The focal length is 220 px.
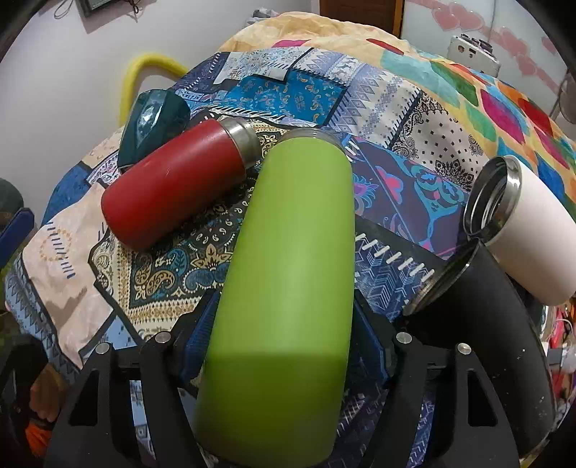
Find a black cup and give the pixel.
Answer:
(482, 313)

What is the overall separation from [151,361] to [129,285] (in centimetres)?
12.3

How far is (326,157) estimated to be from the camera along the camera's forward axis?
4.86 inches

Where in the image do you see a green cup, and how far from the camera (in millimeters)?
(288, 274), 85 millimeters

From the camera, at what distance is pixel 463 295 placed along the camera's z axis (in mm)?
71

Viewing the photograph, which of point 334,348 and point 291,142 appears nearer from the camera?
point 334,348

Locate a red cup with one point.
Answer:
[176, 184]

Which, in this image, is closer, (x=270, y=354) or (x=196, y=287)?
(x=270, y=354)

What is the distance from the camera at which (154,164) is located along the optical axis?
0.420 feet

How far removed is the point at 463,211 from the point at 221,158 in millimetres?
211

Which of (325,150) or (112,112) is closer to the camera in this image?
(325,150)

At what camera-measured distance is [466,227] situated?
13.6 centimetres

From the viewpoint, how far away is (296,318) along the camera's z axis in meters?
0.074

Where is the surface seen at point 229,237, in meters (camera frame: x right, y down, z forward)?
(-0.038, -0.001, 0.160)

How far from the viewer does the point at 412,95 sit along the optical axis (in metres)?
0.274

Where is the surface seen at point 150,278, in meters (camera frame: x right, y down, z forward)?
(-0.101, 0.031, 0.150)

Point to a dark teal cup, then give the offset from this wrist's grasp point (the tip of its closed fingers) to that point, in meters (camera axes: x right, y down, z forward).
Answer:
(151, 122), offset (-0.127, -0.149, 0.038)

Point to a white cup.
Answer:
(529, 230)

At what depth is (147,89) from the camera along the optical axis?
83.0 centimetres

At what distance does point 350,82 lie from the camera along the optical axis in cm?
29.8

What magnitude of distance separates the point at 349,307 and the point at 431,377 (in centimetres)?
4.7

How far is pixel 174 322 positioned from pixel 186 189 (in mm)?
90
